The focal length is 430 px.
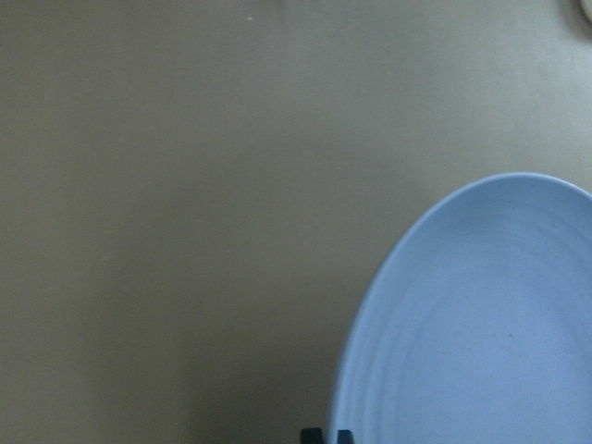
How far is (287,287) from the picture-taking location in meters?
0.227

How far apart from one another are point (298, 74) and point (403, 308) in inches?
5.61

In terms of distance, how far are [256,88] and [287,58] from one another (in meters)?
0.028

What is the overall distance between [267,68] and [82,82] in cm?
9.4

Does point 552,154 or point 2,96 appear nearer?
point 2,96

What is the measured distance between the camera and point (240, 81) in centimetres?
22.8

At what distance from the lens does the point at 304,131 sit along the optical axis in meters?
0.243

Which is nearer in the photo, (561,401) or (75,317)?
(75,317)

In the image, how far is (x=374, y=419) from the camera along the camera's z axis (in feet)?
0.575

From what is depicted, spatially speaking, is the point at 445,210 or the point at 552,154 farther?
the point at 552,154

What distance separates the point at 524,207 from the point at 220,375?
165mm

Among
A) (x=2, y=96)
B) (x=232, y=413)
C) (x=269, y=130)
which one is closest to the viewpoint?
(x=2, y=96)

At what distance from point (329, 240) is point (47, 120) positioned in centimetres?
14.9

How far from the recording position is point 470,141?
304mm

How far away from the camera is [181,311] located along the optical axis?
201mm

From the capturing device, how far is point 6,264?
0.172 m

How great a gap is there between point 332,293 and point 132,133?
0.131 metres

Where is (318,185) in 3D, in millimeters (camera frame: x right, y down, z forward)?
(13, -22, 243)

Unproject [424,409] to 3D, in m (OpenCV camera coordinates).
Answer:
(0.056, 0.081, 0.187)

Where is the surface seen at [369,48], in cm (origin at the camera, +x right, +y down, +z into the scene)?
(4.6, -11.1, 27.1)

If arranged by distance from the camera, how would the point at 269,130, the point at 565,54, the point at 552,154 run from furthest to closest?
1. the point at 565,54
2. the point at 552,154
3. the point at 269,130

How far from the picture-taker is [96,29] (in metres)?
0.197

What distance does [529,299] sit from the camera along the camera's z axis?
0.699 feet
